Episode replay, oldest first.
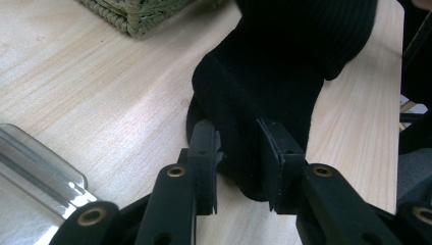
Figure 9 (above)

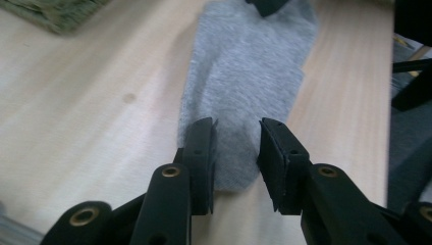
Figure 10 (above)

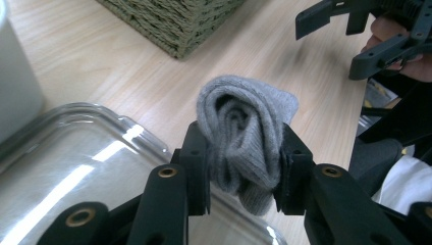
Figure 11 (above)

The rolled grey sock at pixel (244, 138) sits 8.2 centimeters from the camera.
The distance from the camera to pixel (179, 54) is 20.2 centimeters.
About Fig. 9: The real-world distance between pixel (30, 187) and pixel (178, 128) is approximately 6.7 centimeters.
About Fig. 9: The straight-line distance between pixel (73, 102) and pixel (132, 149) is 3.7 centimeters.
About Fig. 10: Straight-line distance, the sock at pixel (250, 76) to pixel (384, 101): 10.7 centimeters.
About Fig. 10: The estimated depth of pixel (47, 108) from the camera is 10.5 centimeters.
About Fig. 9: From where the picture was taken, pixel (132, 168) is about 10.4 centimeters away.
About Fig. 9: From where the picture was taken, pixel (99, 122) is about 10.8 centimeters away.
